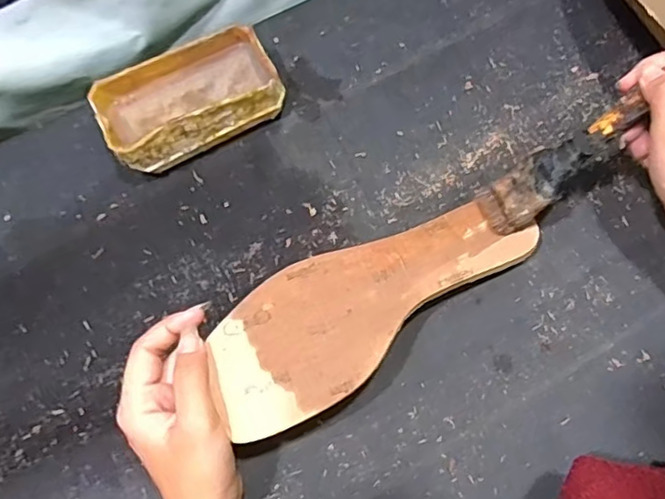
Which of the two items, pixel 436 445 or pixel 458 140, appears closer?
pixel 436 445

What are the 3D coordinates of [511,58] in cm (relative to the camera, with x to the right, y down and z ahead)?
(15.3, -16.3, 45.7)

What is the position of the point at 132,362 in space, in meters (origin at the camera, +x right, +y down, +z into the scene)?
(-0.109, 0.064, 0.337)

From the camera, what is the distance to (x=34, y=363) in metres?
0.463

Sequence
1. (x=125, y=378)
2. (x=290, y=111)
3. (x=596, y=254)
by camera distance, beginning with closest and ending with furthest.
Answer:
(x=125, y=378), (x=596, y=254), (x=290, y=111)

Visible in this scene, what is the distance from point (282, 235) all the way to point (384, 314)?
0.452 feet

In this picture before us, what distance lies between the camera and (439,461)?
35.4 cm

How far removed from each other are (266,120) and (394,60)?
0.114m

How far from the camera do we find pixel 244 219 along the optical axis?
18.10 inches

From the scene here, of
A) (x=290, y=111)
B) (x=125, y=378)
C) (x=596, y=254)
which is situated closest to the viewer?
(x=125, y=378)

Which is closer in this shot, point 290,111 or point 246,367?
point 246,367

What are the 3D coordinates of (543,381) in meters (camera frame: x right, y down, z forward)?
(0.145, 0.090, 0.359)

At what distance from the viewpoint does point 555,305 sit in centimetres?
37.1

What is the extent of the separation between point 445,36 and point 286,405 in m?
0.319

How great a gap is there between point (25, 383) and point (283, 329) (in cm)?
23.4

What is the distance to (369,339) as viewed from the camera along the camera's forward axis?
0.344m

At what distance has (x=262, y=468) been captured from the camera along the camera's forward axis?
374mm

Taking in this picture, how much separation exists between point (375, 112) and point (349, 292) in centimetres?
17.1

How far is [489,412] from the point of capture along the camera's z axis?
35.7 cm

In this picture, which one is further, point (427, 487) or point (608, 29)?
point (608, 29)

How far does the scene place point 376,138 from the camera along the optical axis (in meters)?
0.454

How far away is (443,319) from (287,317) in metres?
0.109

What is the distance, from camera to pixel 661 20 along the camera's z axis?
0.354 meters
